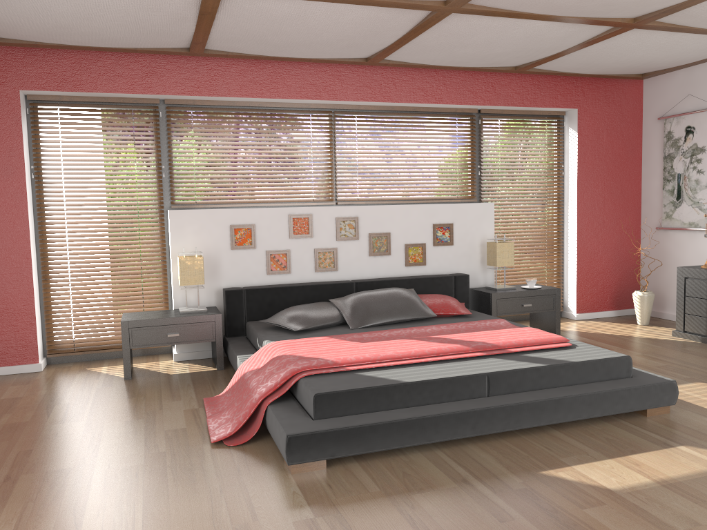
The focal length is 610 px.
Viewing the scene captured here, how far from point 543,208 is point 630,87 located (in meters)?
1.49

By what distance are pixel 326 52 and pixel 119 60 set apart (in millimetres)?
1595

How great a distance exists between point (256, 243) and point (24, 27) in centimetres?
217

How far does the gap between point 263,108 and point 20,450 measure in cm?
328

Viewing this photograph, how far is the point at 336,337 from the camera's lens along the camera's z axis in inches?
156

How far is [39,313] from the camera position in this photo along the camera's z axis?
479 cm

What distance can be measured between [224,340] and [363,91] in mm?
2422

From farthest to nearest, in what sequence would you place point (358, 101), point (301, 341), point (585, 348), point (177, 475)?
point (358, 101) > point (301, 341) > point (585, 348) > point (177, 475)

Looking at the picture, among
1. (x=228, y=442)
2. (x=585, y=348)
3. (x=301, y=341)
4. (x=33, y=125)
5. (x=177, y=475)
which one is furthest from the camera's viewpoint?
(x=33, y=125)

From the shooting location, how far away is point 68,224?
4870 mm

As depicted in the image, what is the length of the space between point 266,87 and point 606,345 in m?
3.52

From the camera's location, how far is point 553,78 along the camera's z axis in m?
5.90

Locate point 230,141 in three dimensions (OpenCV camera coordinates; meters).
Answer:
(-1.05, -1.05, 5.22)

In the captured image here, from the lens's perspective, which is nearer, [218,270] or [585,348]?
[585,348]

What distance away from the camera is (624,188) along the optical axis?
6265 millimetres

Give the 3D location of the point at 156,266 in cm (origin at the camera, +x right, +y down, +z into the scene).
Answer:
(-163, 1, 505)

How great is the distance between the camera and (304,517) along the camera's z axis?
2.33 metres

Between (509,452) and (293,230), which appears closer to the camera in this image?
(509,452)

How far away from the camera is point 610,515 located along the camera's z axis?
2285mm

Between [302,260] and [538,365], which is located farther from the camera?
[302,260]

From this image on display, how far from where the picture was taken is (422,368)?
3.26 meters

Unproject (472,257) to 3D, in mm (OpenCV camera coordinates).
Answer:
(1101, -73, 5659)

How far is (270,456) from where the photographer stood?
2917 millimetres
